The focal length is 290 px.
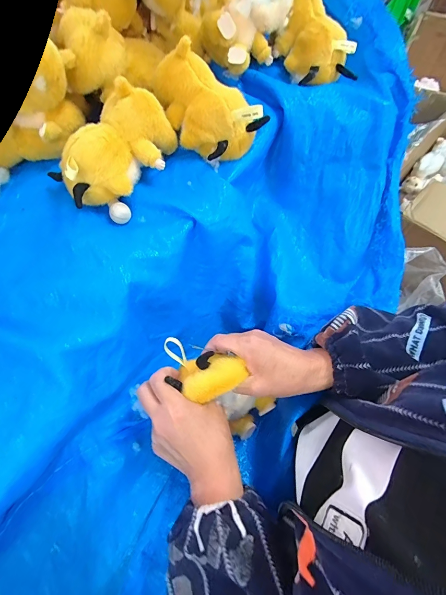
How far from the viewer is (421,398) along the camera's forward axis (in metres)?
0.219

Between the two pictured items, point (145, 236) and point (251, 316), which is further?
point (251, 316)

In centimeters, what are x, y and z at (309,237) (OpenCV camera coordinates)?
(14.6, -10.1, 49.2)

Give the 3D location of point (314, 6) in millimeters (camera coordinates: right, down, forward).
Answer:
(133, -423, 425)

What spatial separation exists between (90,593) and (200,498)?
0.173 meters

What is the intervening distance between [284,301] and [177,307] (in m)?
0.149

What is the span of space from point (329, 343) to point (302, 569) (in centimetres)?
18.1

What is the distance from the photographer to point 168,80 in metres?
0.356

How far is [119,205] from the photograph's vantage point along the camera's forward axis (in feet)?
1.114

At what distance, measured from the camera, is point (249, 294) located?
17.47 inches

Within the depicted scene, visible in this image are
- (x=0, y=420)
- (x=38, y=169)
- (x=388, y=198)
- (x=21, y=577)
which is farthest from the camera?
(x=388, y=198)

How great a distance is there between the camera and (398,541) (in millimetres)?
172

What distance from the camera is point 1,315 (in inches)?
11.63

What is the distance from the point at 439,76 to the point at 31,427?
5.573 feet

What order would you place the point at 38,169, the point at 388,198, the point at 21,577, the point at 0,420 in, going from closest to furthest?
the point at 0,420, the point at 21,577, the point at 38,169, the point at 388,198

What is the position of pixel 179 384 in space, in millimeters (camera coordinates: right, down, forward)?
(-44, 89, 301)

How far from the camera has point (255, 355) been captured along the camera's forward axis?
0.297m

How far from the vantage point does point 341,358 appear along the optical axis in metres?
0.285

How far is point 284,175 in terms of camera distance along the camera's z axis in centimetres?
47.1

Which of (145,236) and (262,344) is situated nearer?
(262,344)

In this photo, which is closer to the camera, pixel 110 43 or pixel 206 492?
pixel 206 492

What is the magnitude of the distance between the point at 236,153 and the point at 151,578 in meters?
0.481

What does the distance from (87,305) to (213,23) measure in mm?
393
